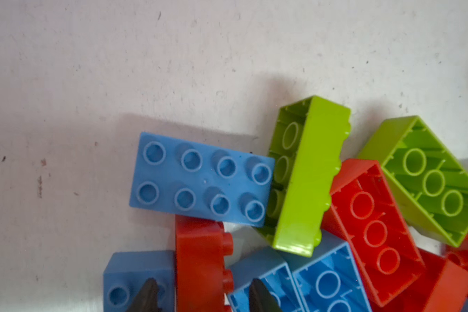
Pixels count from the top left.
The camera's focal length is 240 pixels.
> If a flashlight at the lime green lego @ x=440, y=198 were aimed straight at the blue brick @ x=192, y=179, which way across the photo would its beam point, left or right?
Left.
> If the image were rotated by 180 degrees, would the blue brick @ x=192, y=179 lie to the left or right of the lime green lego @ x=440, y=198?
Right.
